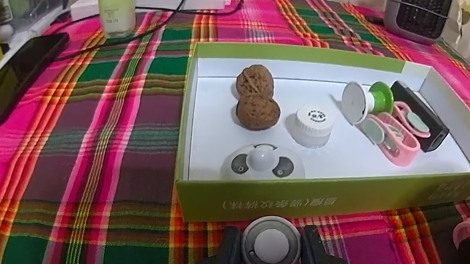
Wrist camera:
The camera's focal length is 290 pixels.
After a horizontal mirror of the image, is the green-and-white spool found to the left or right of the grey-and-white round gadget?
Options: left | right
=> left
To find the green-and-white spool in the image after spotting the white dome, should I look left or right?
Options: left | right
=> right
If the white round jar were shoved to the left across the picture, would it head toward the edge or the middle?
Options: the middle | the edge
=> the middle
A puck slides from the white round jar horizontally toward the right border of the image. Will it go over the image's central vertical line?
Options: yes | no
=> no
